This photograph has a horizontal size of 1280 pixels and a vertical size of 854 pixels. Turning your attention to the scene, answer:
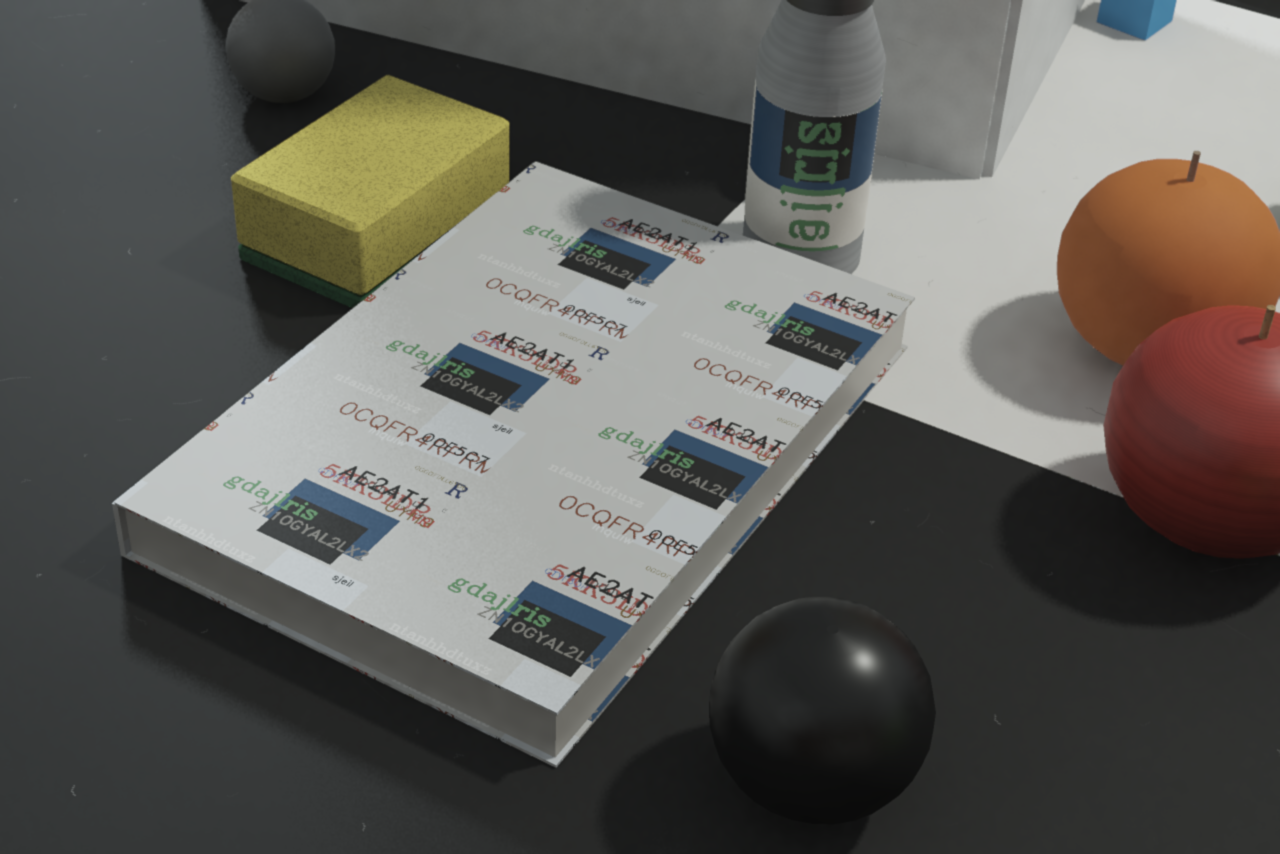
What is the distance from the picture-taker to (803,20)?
646 mm

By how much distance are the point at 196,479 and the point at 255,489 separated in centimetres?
1.8

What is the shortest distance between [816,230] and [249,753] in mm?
272

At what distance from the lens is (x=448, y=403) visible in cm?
61.1

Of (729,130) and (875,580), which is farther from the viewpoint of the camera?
(729,130)

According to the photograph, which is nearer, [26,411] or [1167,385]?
[1167,385]

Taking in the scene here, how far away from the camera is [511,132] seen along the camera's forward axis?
77.4 cm

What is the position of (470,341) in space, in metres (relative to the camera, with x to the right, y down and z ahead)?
(-0.053, -0.027, 0.635)

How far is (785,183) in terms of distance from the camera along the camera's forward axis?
67.7cm

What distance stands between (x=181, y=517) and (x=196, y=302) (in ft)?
0.441

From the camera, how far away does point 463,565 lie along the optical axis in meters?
0.556

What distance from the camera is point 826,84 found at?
25.62 inches

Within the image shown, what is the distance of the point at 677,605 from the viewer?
1.873 ft

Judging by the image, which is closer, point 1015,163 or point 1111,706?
point 1111,706

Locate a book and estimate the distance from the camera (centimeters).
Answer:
(521, 452), 59.4 centimeters

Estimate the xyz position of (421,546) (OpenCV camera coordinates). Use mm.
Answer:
(-61, 33, 561)

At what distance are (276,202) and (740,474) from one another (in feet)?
0.633

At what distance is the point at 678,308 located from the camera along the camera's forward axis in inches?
25.70
